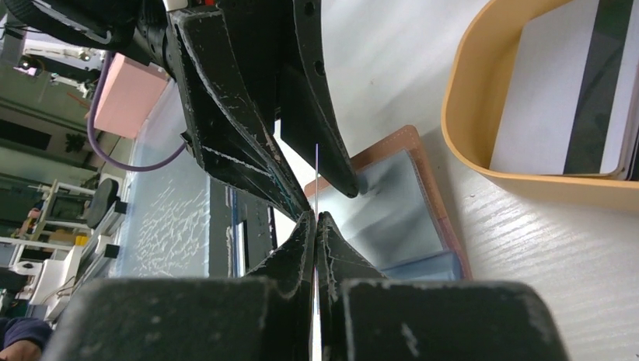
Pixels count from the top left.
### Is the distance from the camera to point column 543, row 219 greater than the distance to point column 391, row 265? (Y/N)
N

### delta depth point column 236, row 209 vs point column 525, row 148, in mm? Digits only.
231

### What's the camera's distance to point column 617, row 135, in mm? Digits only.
120

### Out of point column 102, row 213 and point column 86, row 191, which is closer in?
point column 102, row 213

